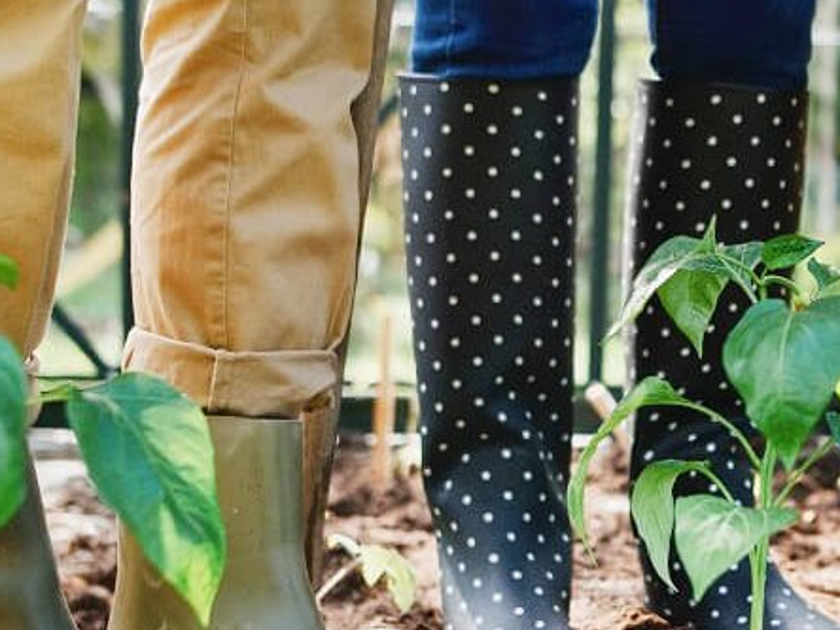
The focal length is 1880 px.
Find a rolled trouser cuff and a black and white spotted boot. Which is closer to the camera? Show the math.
Rolled trouser cuff: pixel (235, 375), depth ~ 93.6 cm
Black and white spotted boot: pixel (494, 364), depth ~ 117.9 cm
Depths: 93.6 < 117.9
Answer: rolled trouser cuff
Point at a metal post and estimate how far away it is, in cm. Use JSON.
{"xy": [602, 86], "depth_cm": 207.7}
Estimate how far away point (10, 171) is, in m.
0.88
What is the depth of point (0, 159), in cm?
87.4
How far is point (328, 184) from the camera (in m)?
0.97
